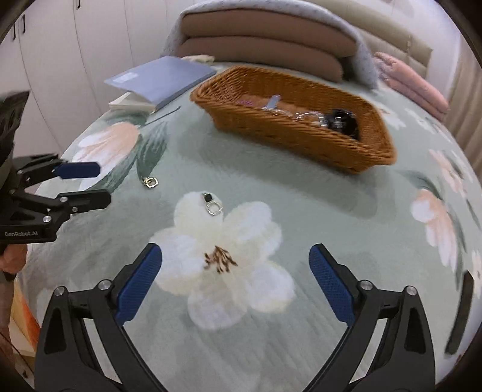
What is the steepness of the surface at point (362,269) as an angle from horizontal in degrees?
0
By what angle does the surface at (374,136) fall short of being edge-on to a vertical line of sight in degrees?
21
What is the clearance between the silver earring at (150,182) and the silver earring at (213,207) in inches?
2.4
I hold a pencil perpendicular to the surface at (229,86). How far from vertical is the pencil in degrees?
69
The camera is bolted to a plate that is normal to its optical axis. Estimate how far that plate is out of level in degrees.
36
